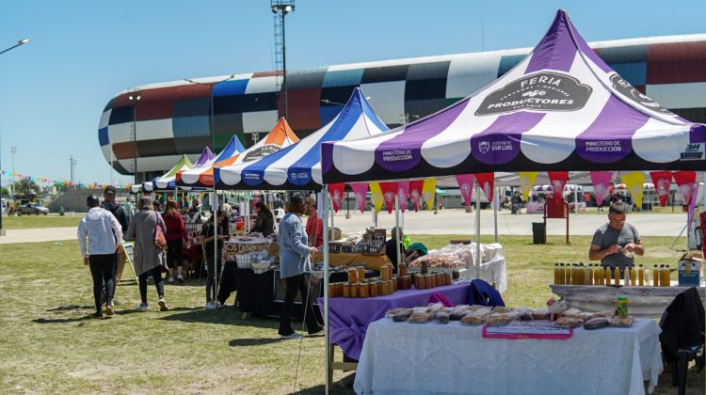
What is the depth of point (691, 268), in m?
7.84
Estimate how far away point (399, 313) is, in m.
6.57
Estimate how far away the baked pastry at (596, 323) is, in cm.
574.2
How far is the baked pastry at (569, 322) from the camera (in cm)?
585.2
